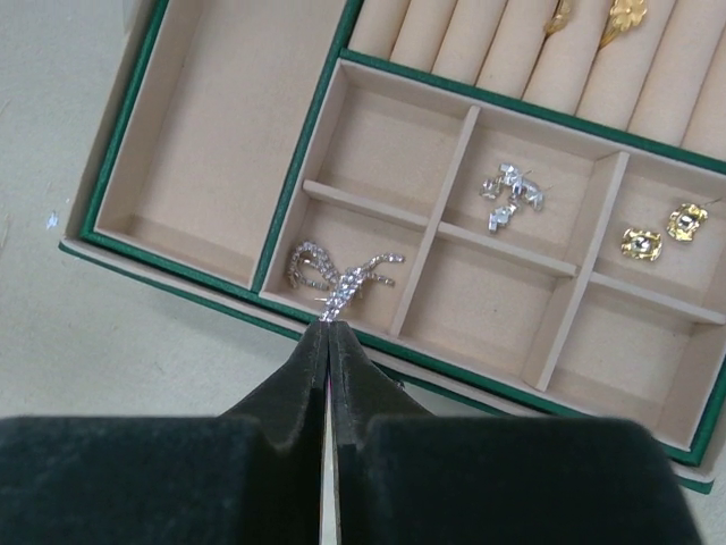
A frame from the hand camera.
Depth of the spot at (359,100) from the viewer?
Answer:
Depth: 18 centimetres.
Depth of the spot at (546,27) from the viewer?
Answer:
Depth: 16 centimetres.
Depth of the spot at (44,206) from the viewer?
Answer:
Depth: 23 centimetres.
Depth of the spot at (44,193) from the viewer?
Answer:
Depth: 23 centimetres.
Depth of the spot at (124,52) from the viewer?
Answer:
Depth: 16 centimetres.
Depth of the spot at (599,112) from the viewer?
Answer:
Depth: 16 centimetres.
